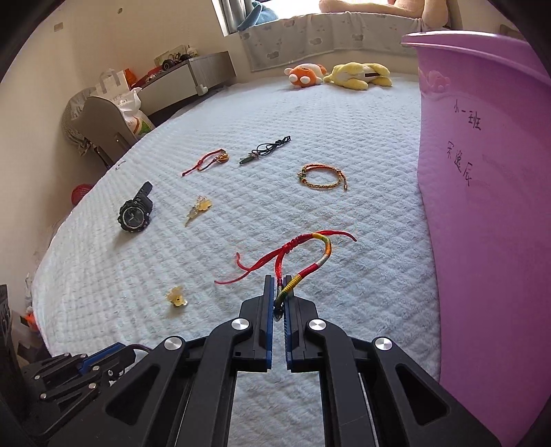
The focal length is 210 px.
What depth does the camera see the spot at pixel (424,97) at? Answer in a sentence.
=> The spot at pixel (424,97) sits about 5.5 inches away.
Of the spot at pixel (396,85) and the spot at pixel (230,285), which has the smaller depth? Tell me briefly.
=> The spot at pixel (230,285).
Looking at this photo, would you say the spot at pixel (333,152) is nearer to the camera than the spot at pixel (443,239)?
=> no
